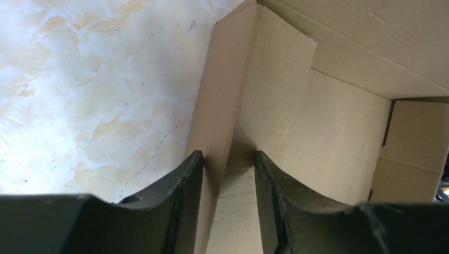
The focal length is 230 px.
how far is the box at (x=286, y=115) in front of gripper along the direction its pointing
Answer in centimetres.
roughly 2.6 cm
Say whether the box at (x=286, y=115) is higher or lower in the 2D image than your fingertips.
higher
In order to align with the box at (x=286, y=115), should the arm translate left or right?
right
